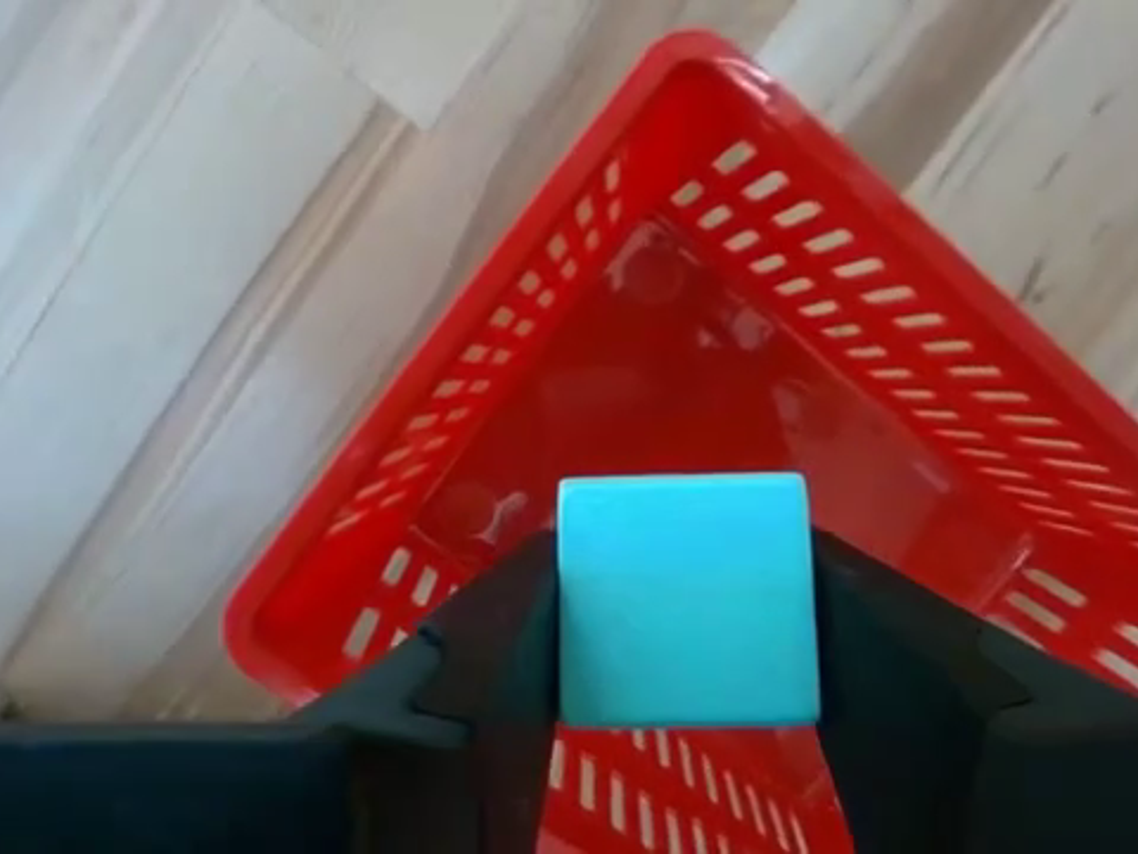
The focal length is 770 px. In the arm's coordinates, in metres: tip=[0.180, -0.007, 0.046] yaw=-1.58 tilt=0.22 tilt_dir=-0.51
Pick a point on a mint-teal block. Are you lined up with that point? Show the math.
Mint-teal block: at (688, 629)
Going straight down, the gripper lands at: (684, 568)
Gap right in the picture ≈ -0.004 m
Gap up in the picture ≈ 0.001 m
Picture right, in the arm's axes = (cos(yaw), sin(yaw)) = (cos(-1.58), sin(-1.58)) = (-0.009, -1.000)
Picture up, in the arm's axes = (-sin(yaw), cos(yaw)) = (1.000, -0.009)
Move = gap right × picture right + gap up × picture up = -0.004 × (-0.009, -1.000) + 0.001 × (1.000, -0.009) = (0.001, 0.004) m
Target = tip + move = (0.180, -0.007) + (0.001, 0.004) = (0.181, -0.003) m
Length of the move = √(0.001² + 0.004²) = 0.004 m
Lined up (within 0.02 m)? 0.004 < 0.02, so yes
